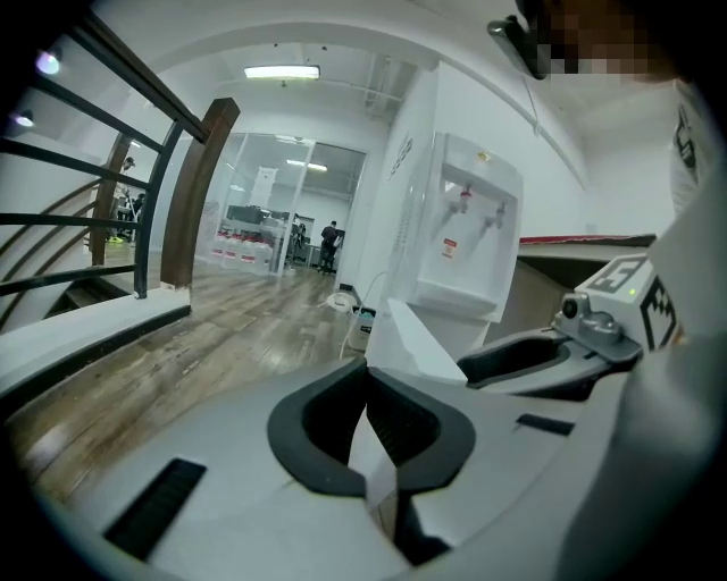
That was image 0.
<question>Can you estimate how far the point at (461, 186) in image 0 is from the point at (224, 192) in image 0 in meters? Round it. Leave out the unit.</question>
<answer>3.4</answer>
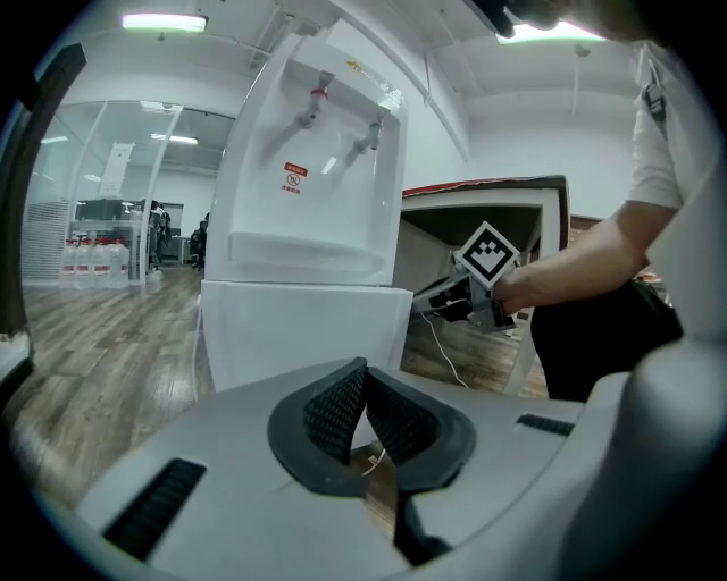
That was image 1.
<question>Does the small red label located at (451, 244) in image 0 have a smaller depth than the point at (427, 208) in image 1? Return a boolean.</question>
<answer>True</answer>
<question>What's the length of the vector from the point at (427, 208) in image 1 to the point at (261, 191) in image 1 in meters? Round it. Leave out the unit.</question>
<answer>0.6</answer>
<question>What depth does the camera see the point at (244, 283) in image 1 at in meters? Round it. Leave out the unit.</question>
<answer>0.2</answer>
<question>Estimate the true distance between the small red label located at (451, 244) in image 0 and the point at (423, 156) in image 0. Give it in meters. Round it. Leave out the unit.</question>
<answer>0.3</answer>
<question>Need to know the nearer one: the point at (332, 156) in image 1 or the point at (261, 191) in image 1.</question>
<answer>point at (261, 191) in image 1</answer>
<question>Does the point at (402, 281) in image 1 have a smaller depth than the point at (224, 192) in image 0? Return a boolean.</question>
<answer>True</answer>
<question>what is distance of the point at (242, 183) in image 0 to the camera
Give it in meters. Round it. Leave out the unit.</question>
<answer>2.3</answer>
